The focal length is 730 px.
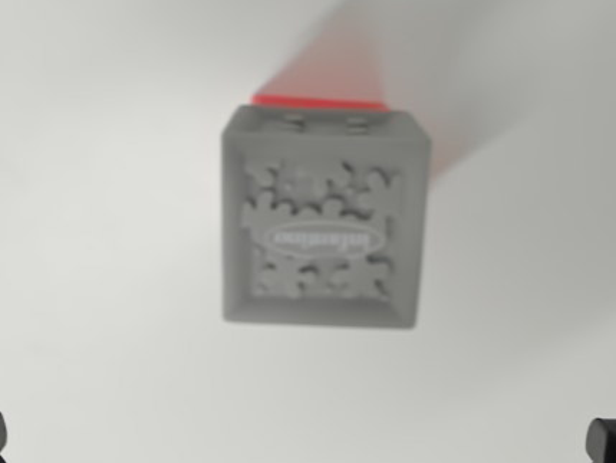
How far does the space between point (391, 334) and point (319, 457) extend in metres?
0.07

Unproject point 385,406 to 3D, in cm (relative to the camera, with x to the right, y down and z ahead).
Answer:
(3.5, 8.0, 33.1)

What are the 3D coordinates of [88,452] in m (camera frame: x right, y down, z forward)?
(-0.102, 0.103, 0.340)

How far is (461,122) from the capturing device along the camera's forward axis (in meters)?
0.29

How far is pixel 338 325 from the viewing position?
0.669 ft

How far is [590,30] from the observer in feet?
0.93

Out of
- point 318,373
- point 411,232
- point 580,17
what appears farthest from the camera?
point 318,373

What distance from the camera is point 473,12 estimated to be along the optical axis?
11.07 inches

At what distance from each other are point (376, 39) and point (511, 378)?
0.525 ft

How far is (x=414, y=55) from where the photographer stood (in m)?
0.29

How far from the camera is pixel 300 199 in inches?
7.77

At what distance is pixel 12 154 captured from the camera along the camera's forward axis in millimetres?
299

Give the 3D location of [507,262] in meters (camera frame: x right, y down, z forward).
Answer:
(0.085, 0.013, 0.310)

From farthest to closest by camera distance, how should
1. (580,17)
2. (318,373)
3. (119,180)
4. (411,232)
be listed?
(318,373) > (119,180) > (580,17) > (411,232)

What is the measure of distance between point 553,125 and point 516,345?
0.10 meters

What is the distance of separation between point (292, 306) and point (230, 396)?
14.1cm

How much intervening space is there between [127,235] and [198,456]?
0.11 metres

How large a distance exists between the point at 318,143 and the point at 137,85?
0.412ft

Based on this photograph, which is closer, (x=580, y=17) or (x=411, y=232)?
(x=411, y=232)

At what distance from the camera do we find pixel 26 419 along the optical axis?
13.18 inches

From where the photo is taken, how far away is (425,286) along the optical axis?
0.31 m

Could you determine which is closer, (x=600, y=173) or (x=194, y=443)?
(x=600, y=173)

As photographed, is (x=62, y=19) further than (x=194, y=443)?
No
